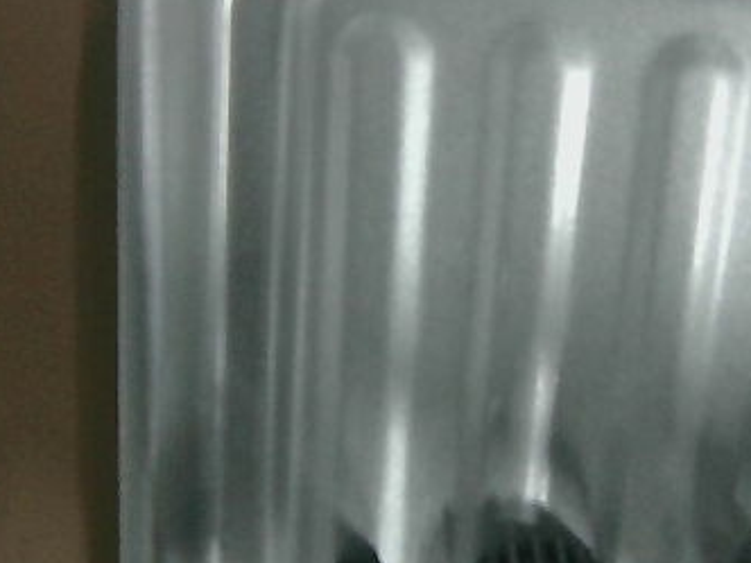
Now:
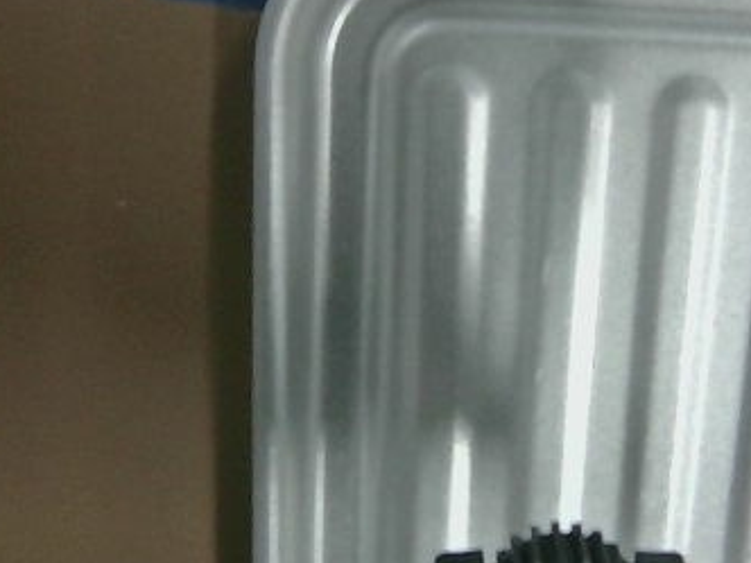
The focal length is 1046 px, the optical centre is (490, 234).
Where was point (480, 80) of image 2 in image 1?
[423, 34]
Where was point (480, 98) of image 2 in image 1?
[422, 57]
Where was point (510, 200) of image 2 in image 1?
[459, 189]
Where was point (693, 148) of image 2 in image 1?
[695, 128]
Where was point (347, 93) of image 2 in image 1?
[250, 48]
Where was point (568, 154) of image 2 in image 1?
[535, 133]
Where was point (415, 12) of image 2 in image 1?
out of view
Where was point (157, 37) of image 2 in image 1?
out of view
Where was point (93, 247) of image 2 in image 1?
out of view
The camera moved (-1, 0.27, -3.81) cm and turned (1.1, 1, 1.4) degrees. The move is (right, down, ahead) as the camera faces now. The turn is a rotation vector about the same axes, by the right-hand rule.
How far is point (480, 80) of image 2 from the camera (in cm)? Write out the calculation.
Match in image 1: (423, 34)
Lens distortion: small
Corrected for the turn = (423, 34) rotated by (-1.1, -1, -1.4) degrees = (400, 56)
Disparity in x = 400 - 480 = -80 px
Pixels from centre = 400 - 490 = -90 px
Depth = (focal length * move right - pixels from centre * move ahead) / disparity = (1046 * (-1) - (-90) * (-3.81)) / (-80) = (-1046 - 342.9) / (-80) = -1388.9 / (-80) = 17.4 cm
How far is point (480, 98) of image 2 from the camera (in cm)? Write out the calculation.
Match in image 1: (422, 57)
Lens distortion: small
Corrected for the turn = (422, 57) rotated by (-1.1, -1, -1.4) degrees = (400, 79)
Disparity in x = 400 - 480 = -80 px
Pixels from centre = 400 - 490 = -90 px
Depth = (focal length * move right - pixels from centre * move ahead) / disparity = (1046 * (-1) - (-90) * (-3.81)) / (-80) = (-1046 - 342.9) / (-80) = -1388.9 / (-80) = 17.4 cm
